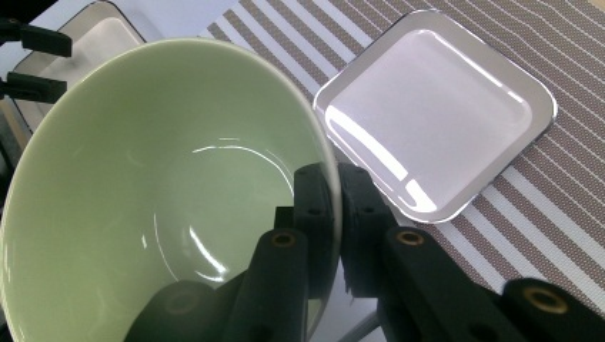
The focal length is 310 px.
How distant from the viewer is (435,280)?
0.185 ft

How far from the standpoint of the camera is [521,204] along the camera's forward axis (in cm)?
24.2

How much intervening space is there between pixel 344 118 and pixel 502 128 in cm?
13.1

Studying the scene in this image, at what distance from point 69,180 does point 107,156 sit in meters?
0.016

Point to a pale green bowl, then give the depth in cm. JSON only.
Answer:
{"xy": [157, 193], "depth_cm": 14.8}

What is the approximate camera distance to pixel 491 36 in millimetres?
276

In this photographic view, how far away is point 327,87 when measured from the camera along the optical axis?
27.8 cm

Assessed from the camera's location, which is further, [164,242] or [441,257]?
[164,242]

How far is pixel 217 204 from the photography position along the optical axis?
152mm

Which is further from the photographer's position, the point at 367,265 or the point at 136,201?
the point at 136,201

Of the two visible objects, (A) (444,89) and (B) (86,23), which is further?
(B) (86,23)

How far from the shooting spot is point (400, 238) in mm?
69

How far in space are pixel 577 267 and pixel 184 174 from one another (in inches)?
10.96

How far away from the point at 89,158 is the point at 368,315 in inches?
8.66

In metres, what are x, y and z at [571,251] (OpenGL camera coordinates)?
(0.200, -0.061, -0.229)

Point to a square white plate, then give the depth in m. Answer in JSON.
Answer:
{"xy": [434, 107], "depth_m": 0.270}

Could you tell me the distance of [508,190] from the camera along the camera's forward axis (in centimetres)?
24.6

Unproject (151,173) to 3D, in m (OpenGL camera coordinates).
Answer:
(-0.070, -0.001, -0.143)

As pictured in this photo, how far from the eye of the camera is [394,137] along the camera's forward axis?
0.270 meters
